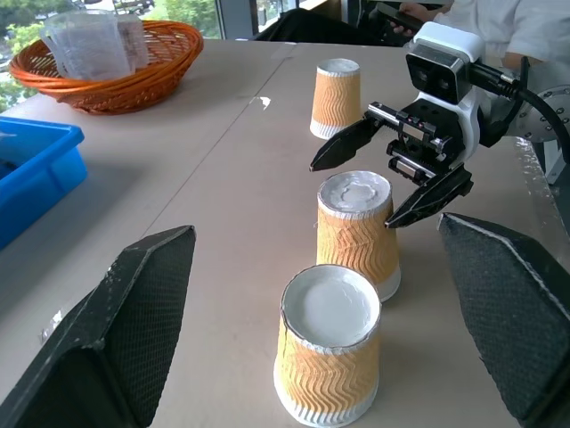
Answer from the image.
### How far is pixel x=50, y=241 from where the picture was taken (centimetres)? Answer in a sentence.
The camera is separated from pixel x=50, y=241 by 34.7 cm.

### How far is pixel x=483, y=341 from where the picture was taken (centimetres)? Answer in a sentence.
The camera is separated from pixel x=483, y=341 by 8.0 cm.

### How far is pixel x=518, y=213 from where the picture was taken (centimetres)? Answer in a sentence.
The camera is separated from pixel x=518, y=213 by 33.1 cm.

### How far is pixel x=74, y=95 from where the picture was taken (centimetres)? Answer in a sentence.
The camera is separated from pixel x=74, y=95 by 49.3 cm.

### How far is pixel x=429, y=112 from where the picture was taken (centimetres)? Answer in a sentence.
The camera is separated from pixel x=429, y=112 by 25.8 cm.

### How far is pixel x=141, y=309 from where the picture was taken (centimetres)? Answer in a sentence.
The camera is separated from pixel x=141, y=309 by 6.8 cm.

